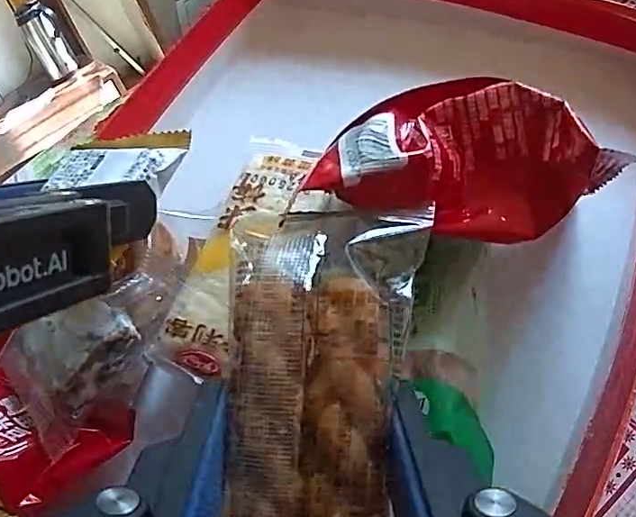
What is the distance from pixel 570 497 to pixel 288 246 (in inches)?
3.52

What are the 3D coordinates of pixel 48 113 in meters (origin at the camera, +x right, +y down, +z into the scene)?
(-0.643, -0.350, 1.186)

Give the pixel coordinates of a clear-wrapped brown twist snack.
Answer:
[313, 388]

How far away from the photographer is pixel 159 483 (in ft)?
0.27

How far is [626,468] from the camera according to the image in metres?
0.13

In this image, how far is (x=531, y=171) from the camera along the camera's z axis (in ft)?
0.42

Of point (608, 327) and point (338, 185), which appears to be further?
point (608, 327)

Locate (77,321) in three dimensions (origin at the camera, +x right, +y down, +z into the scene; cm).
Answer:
(-6.9, 1.8, 14.9)

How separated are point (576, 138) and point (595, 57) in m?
0.10

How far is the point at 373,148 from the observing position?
0.407 feet

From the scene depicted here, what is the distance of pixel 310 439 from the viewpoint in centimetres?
10.6

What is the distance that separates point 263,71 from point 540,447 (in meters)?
0.19

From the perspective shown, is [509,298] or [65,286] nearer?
[65,286]

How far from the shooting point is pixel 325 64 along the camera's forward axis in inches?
9.21

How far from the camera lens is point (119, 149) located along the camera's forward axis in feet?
0.60

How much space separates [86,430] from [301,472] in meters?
0.08

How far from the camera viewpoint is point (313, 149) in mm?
211

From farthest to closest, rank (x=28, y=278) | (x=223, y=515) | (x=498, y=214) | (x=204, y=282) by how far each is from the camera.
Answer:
(x=204, y=282) → (x=498, y=214) → (x=223, y=515) → (x=28, y=278)
